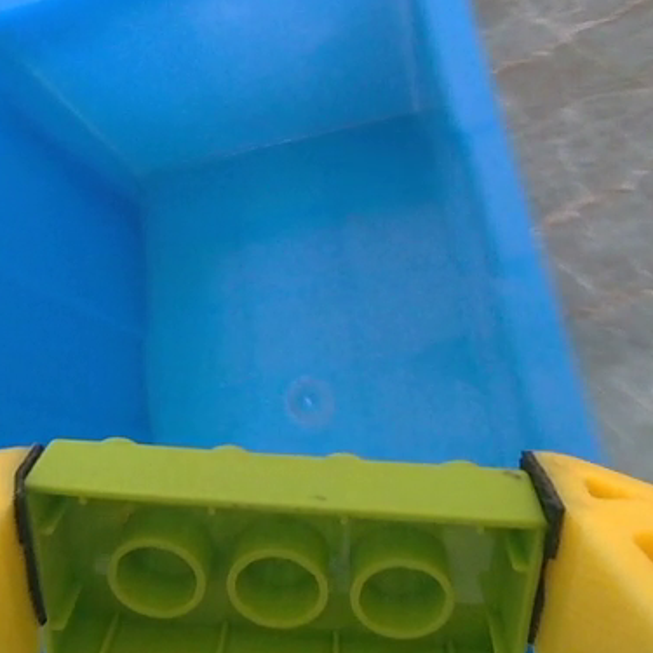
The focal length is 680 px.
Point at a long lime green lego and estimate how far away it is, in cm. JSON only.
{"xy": [227, 552], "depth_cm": 8.1}
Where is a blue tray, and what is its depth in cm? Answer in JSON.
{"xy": [176, 187], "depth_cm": 29.8}
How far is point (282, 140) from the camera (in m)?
0.29
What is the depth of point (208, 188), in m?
0.29
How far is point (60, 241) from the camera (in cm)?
22.9
